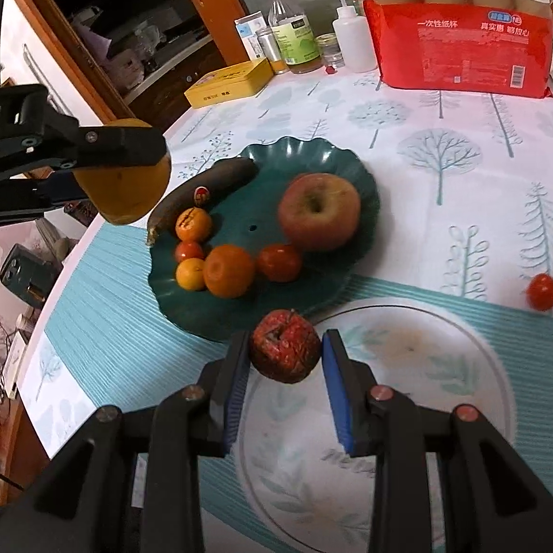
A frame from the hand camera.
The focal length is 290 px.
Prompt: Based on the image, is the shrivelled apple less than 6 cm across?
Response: yes

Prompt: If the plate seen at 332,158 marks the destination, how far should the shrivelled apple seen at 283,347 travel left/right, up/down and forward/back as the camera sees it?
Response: right 5.0 cm, up 14.1 cm, forward 18.3 cm

